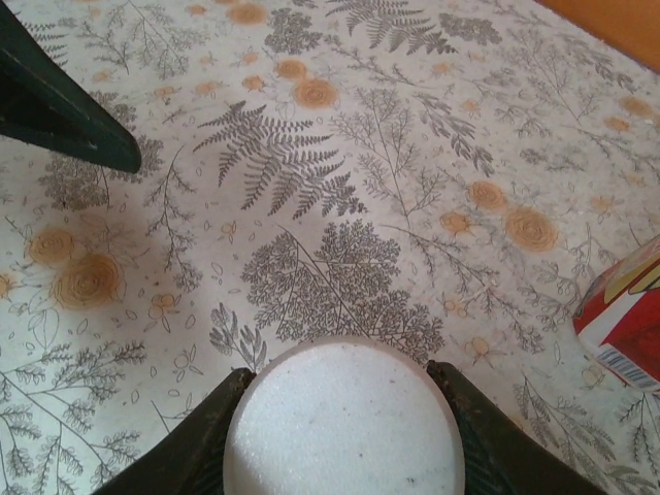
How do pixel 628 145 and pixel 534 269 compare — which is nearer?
pixel 534 269

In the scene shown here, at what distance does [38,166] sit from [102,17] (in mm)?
208

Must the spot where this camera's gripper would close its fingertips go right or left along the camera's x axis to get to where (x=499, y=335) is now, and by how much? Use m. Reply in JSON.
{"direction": "right", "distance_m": 0.102}

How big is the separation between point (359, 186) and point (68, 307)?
8.24 inches

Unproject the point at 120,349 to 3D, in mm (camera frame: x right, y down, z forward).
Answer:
(-122, 57, 231)

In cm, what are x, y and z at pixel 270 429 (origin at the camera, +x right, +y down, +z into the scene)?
(-1.1, 3.2, 7.1)

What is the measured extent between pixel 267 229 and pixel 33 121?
156 mm

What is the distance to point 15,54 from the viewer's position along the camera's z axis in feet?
0.358

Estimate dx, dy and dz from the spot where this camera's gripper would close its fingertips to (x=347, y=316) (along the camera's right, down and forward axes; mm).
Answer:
(8, 8, 153)

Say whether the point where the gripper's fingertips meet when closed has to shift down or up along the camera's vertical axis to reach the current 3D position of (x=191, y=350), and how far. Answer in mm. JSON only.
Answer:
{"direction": "down", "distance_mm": 25}

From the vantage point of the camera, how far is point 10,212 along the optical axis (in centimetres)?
27.6

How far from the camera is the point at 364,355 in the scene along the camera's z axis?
2.66 inches

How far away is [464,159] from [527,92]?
0.394 ft

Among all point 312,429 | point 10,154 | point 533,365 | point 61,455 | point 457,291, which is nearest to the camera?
point 312,429

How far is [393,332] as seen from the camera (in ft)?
0.804

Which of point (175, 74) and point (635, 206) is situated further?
point (175, 74)

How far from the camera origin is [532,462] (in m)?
0.053

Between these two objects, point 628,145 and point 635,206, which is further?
point 628,145

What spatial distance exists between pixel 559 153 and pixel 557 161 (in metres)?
0.011

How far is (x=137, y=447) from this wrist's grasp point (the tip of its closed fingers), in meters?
0.164

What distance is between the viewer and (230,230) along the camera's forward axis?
278 mm

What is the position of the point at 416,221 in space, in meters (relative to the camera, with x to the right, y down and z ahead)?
(0.061, -0.022, 0.290)

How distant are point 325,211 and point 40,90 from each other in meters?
0.194

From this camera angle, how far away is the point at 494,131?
0.345 m

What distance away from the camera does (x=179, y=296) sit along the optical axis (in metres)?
0.250

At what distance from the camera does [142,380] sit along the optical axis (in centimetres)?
22.2

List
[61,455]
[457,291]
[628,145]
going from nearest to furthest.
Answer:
1. [61,455]
2. [457,291]
3. [628,145]
